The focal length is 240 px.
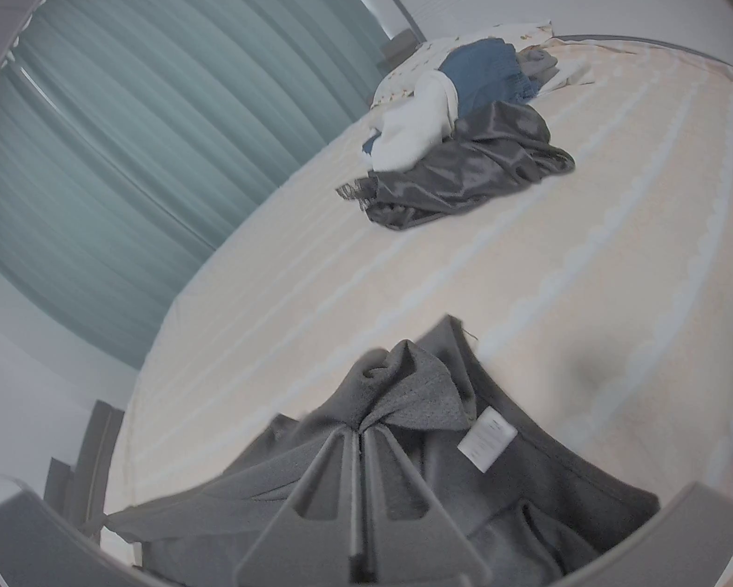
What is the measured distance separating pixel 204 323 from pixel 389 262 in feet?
1.729

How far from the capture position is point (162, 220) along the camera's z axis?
48.19 inches

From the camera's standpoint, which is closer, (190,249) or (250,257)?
(250,257)

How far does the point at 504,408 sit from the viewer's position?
119 millimetres

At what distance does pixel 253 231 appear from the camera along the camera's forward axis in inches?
31.39

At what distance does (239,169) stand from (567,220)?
1.581 m

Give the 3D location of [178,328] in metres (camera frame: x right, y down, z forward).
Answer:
(-0.682, 0.124, 0.729)

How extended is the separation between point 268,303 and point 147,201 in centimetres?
155.4

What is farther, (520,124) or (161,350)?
(161,350)

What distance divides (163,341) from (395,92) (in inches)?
54.59

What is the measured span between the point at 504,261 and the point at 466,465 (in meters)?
0.148

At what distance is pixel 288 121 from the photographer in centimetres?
119.5

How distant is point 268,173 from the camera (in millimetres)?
1322

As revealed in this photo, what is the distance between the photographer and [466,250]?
0.208m

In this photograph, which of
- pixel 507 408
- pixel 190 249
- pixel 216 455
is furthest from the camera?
pixel 190 249

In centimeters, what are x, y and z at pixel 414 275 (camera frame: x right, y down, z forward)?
(4.6, -1.7, 22.6)

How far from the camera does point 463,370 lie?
13.3cm

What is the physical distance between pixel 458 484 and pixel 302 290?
11.12 inches

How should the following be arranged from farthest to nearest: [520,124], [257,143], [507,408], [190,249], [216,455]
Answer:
[190,249]
[257,143]
[216,455]
[520,124]
[507,408]

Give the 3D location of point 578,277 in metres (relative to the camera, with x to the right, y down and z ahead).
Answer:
(0.146, -0.012, 0.136)

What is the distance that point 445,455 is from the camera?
11.7 centimetres

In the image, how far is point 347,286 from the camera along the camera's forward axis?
27.4 centimetres
